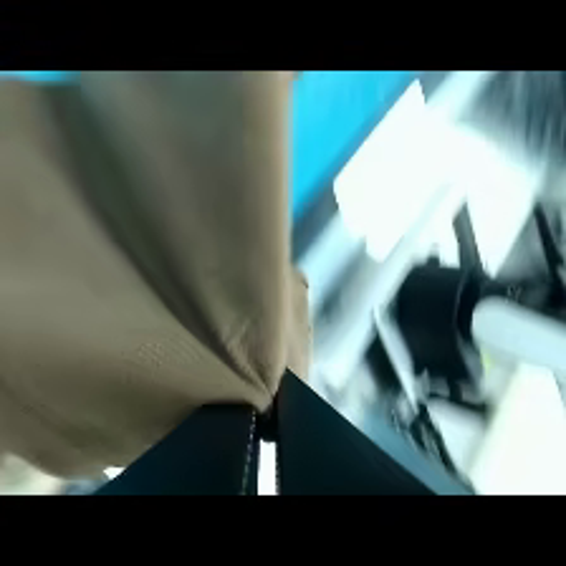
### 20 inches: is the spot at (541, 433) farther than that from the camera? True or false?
True.

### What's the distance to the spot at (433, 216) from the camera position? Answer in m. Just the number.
0.690

